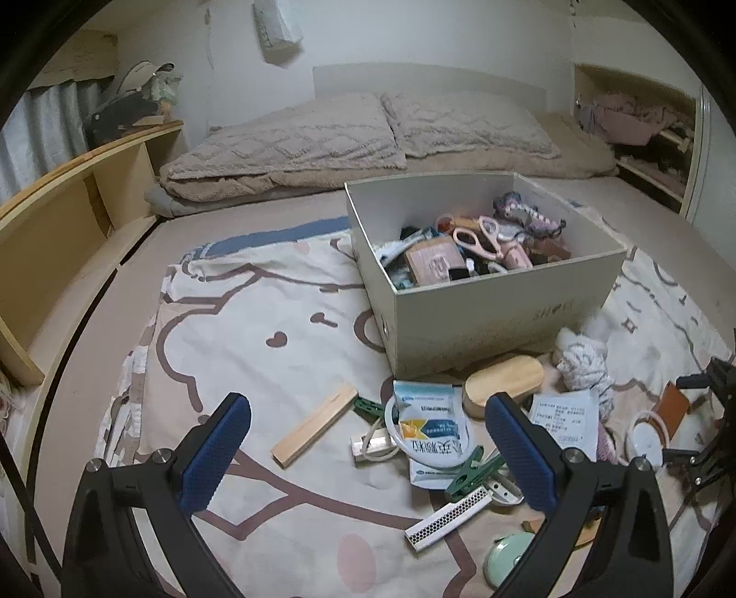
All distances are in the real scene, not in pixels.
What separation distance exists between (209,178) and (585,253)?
0.866 metres

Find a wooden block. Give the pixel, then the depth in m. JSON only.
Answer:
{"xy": [315, 426], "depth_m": 0.229}

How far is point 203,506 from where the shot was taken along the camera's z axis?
0.202ft

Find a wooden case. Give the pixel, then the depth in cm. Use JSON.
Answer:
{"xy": [503, 384], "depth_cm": 22.5}

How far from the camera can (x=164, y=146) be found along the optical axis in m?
0.787

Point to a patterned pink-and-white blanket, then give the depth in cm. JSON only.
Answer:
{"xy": [285, 331], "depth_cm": 32.5}

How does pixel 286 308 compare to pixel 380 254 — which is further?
pixel 380 254

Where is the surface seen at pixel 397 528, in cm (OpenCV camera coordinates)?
(2.4, 15.7, 16.4)

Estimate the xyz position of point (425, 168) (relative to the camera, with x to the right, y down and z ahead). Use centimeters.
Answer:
(17.5, -43.2, 73.5)

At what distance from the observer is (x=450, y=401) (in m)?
0.230

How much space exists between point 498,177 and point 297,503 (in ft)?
1.712

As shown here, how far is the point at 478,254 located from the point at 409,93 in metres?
0.848

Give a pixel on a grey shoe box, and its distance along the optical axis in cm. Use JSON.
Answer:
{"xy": [496, 318], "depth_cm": 23.4}

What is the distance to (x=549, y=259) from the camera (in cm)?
31.6

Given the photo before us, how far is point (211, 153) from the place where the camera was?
0.631 metres

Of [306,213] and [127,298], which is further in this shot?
[306,213]

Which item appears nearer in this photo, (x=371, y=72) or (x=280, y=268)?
(x=280, y=268)

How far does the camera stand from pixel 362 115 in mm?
732

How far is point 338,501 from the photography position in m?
0.184

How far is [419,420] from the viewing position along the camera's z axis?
20.7 cm

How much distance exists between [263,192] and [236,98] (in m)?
0.562
